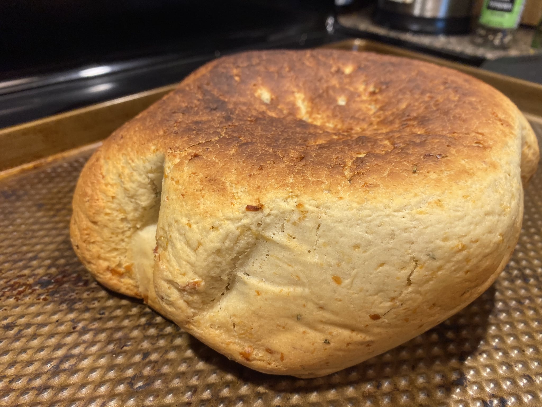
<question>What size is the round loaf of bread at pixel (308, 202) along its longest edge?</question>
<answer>Roughly 7.7 inches at its longest.</answer>
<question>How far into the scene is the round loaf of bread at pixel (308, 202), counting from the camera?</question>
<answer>About 8.1 inches.</answer>
